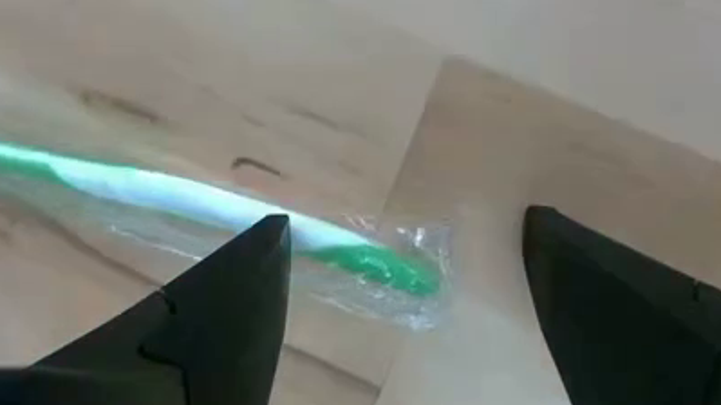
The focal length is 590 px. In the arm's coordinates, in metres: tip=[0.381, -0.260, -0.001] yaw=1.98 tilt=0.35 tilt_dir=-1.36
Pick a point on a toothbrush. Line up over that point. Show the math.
Toothbrush: pixel (140, 187)
Where the gripper would land: (423, 238)
Gap right in the picture: about -0.060 m
Gap up in the picture: about 0.005 m
Picture right, in the arm's axes = (cos(yaw), sin(yaw)) = (cos(1.98), sin(1.98)) = (-0.398, 0.917)
Picture up, in the arm's axes = (-sin(yaw), cos(yaw)) = (-0.917, -0.398)
Move = gap right * picture right + gap up * picture up = -0.060 * (-0.398, 0.917) + 0.005 * (-0.917, -0.398) = (0.019, -0.057) m
Target = tip + move = (0.381, -0.260) + (0.019, -0.057) = (0.400, -0.317) m
Length of the move = sqrt(0.019^2 + (-0.057)^2) = 0.060 m
Lined up before the move (within 0.02 m)? 0.060 >= 0.02, so no
